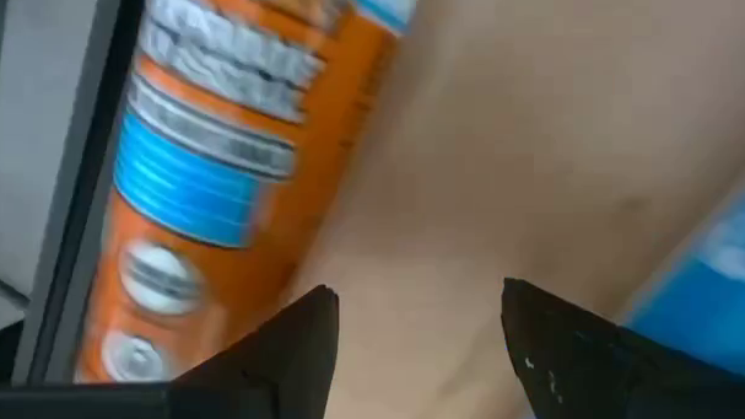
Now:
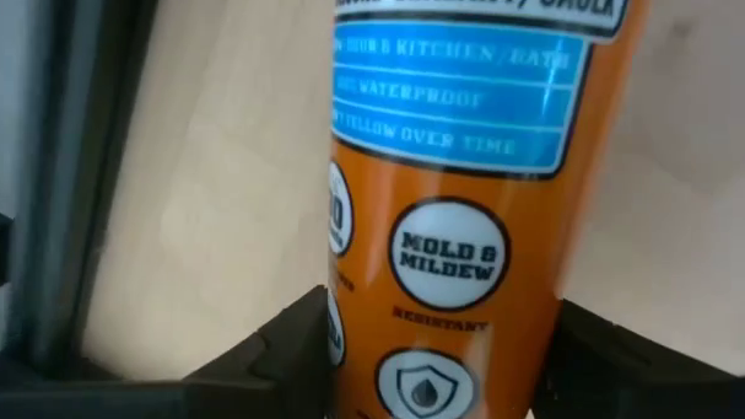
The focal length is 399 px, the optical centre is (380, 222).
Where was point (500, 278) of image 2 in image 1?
moved
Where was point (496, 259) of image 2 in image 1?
moved
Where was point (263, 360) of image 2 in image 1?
on the gripper
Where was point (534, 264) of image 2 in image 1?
moved
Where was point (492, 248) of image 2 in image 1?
moved
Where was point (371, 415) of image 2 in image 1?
moved
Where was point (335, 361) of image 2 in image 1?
on the gripper
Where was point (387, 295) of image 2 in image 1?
moved
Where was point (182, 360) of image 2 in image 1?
out of view
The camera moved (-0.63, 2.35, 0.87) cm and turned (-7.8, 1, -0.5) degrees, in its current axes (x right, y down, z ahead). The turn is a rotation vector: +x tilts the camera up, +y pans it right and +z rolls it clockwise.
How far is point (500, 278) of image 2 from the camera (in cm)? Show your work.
Match in image 1: it moved, so can't triangulate
Depth by eye ≈ 6.1 cm
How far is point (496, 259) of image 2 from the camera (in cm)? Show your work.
Match in image 1: it moved, so can't triangulate
Depth by eye ≈ 6.0 cm
